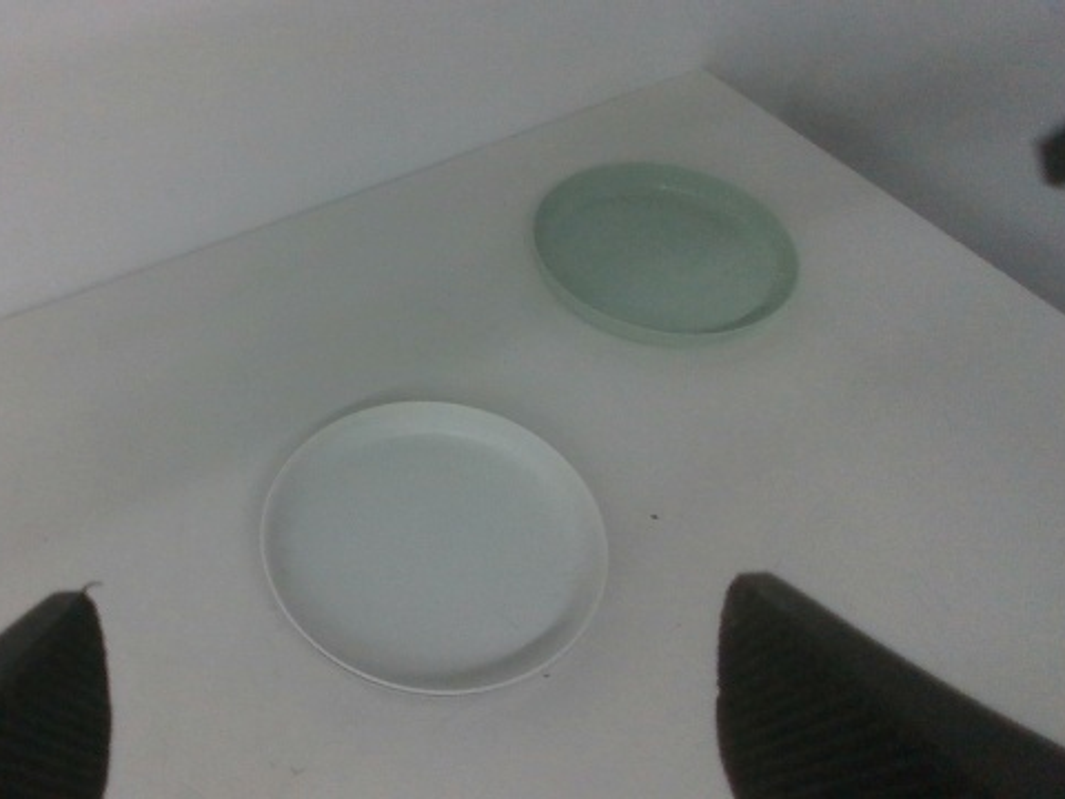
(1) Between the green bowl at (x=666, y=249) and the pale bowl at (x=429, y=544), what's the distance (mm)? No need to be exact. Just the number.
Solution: 307
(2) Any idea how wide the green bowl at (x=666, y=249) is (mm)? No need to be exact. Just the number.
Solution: 180
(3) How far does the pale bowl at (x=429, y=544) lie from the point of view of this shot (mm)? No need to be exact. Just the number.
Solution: 560
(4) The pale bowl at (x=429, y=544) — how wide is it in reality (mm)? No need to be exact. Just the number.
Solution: 189
